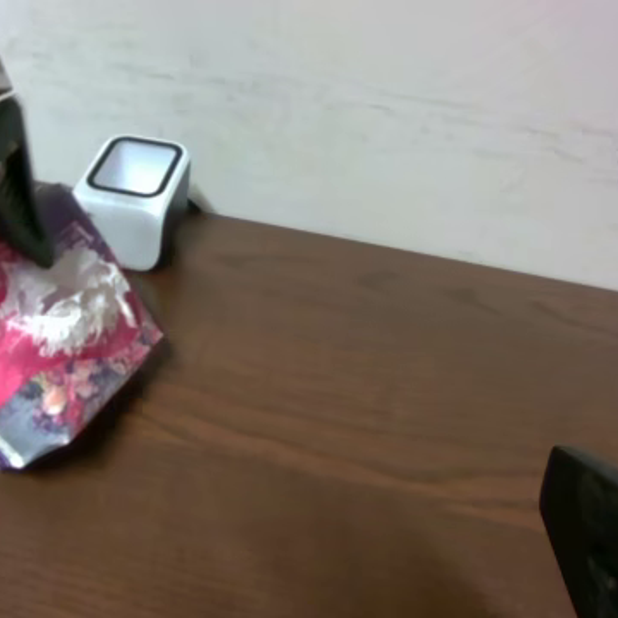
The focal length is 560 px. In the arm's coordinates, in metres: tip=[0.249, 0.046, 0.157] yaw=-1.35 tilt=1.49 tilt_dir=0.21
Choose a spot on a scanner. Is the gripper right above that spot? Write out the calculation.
Scanner: at (134, 193)
Spot straight below the gripper: below the picture
Offset right in the picture ≈ -0.091 m
Offset up in the picture ≈ 0.397 m
Picture right, in the arm's axes = (cos(yaw), sin(yaw)) = (cos(-1.35), sin(-1.35)) = (0.219, -0.976)
Picture up, in the arm's axes = (-sin(yaw), cos(yaw)) = (0.976, 0.219)
Move = offset right × picture right + offset up × picture up = -0.091 × (0.219, -0.976) + 0.397 × (0.976, 0.219) = (0.368, 0.176) m
Goal = tip + move = (0.249, 0.046) + (0.368, 0.176) = (0.617, 0.222) m
Length of the move = √(0.368² + 0.176²) = 0.408 m
Lined up (within 0.02 m)? 0.408 ≥ 0.02, so no
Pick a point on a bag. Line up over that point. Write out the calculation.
Bag: at (21, 351)
Spot straight below the gripper: below the picture
Offset right in the picture ≈ -0.104 m
Offset up in the picture ≈ 0.162 m
Picture right, in the arm's axes = (cos(yaw), sin(yaw)) = (cos(-1.35), sin(-1.35)) = (0.219, -0.976)
Picture up, in the arm's axes = (-sin(yaw), cos(yaw)) = (0.976, 0.219)
Move = offset right × picture right + offset up × picture up = -0.104 × (0.219, -0.976) + 0.162 × (0.976, 0.219) = (0.135, 0.137) m
Goal = tip + move = (0.249, 0.046) + (0.135, 0.137) = (0.384, 0.183) m
Length of the move = √(0.135² + 0.137²) = 0.192 m
Lined up to begin with (within 0.02 m)? 0.192 ≥ 0.02, so no
